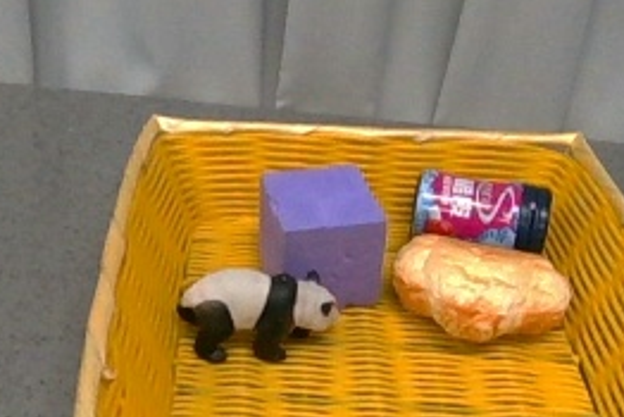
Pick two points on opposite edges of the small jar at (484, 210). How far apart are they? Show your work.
Real size ≈ 7.7 cm
Opposite edges: (415, 201), (549, 220)
Apparent size = √((549 - 415)² + (220 - 201)²) = 135 px
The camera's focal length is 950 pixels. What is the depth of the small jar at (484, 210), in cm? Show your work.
Depth = focal length · real size / apparent size = 950 · 7.7 / 135 = 54.2 cm
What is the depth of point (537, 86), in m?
0.72
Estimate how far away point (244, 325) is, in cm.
49.1
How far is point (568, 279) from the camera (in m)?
0.55
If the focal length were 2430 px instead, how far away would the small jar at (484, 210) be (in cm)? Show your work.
Depth = focal length · real size / apparent size = 2430 · 7.7 / 135 = 138.6 cm
